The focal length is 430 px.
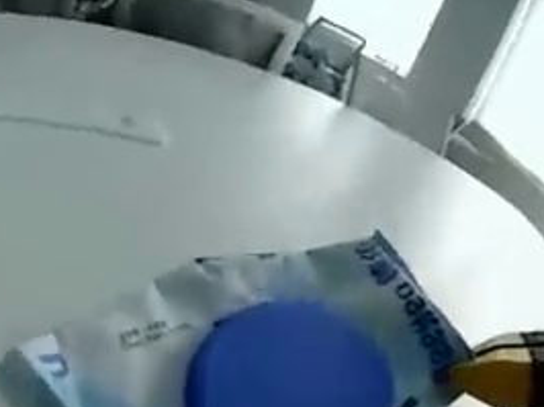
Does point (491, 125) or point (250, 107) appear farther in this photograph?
point (491, 125)

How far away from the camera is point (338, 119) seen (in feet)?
2.29

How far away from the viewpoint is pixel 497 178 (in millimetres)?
2355

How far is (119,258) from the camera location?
0.23m

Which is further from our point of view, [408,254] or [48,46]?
[48,46]

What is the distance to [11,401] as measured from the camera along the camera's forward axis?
0.14 metres

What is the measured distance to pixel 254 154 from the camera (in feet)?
1.41

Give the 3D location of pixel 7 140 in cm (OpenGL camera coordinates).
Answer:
(-20.4, 6.2, -30.2)

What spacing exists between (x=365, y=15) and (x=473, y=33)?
1239 millimetres

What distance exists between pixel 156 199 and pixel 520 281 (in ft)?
1.60

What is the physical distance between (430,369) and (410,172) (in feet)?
1.53

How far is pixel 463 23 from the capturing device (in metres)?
2.71

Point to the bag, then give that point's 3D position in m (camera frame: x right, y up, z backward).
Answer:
(277, 403), at (0.004, -0.070, -0.144)

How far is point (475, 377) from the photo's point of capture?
0.548 ft

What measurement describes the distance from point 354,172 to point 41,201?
354 millimetres

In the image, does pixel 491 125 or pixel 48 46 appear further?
pixel 491 125

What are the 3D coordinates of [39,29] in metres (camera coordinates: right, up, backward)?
(-0.357, 0.320, -0.625)

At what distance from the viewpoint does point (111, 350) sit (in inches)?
5.41
